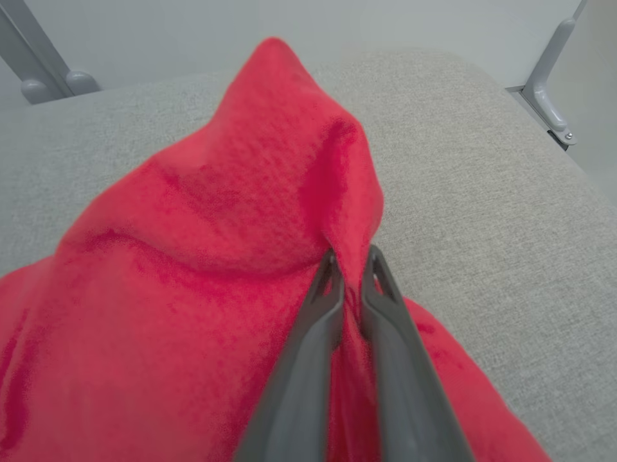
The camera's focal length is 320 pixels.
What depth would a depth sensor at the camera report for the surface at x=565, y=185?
22.2 centimetres
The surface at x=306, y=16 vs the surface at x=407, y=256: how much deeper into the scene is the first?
33.1 centimetres
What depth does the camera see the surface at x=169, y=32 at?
50.6 centimetres
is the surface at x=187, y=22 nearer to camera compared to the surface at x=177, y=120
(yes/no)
no
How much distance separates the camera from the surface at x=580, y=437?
14.4 centimetres
